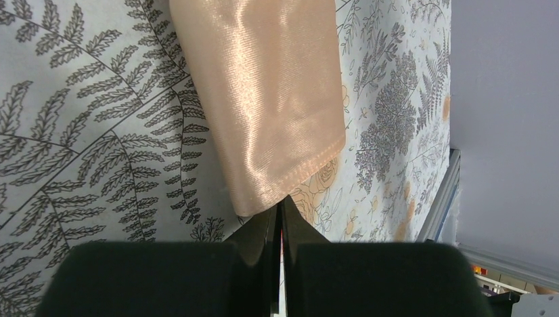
(1) Who's farther from the camera here, the spot at pixel <29, 43> or the spot at pixel <204, 185>?
Solution: spot at pixel <204, 185>
(2) depth from camera for the spot at pixel <385, 146>
Use cm. Just the number.
Solution: 26.4
(3) What is the true 3D distance from the spot at pixel <45, 99> to the spot at pixel <117, 100> (cm)? Just the number.
Solution: 1.8
(4) Let me know whether the spot at pixel <117, 100> is farther from the camera than 18 centimeters. (yes/no)
Solution: no
(5) The spot at pixel <45, 99> is less than 20 centimeters from camera, true? (yes/no)
Solution: yes
(6) Give an estimate of the distance between the spot at pixel <29, 43> and the spot at pixel <59, 145>. Use cm. Just the number.
Solution: 2.7
(7) The spot at pixel <385, 146> is how far from the spot at pixel <204, 185> (cm)? Just the number.
Solution: 19.3
